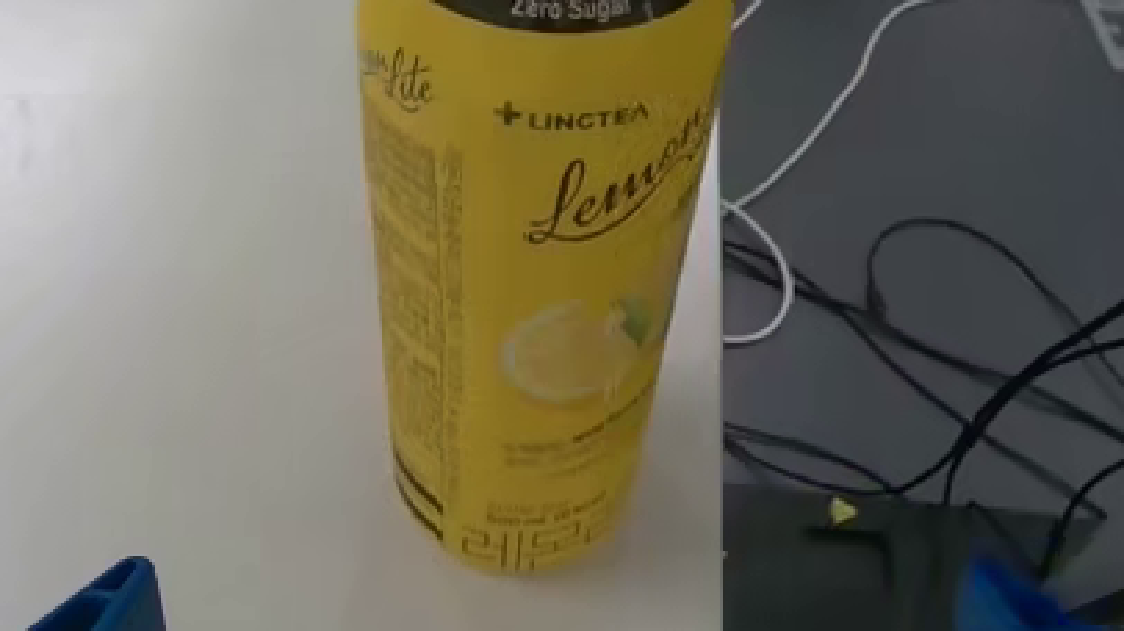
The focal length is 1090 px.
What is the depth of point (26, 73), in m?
0.394
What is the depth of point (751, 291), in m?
1.334
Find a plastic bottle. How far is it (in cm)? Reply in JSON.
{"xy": [544, 186], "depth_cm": 17.3}
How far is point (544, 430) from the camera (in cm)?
22.4
